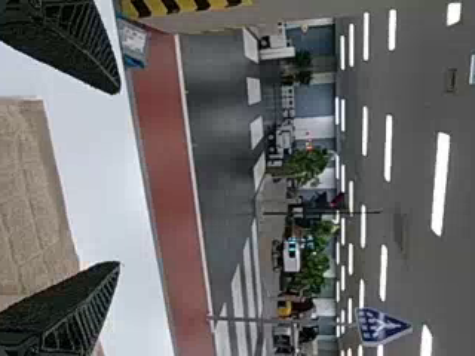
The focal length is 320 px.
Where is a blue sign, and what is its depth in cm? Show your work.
Pixel: (383, 328)
Edge pixels: (358, 327), (411, 327)
Span in the image = 411 − 358 = 53 px
Actual span ≈ 48.6 cm
Depth = focal length × actual span / span in the image = 320 × 48.6 / 53 = 293.4 cm
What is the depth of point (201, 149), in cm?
355.2
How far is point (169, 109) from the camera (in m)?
2.793
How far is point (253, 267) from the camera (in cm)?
627.9
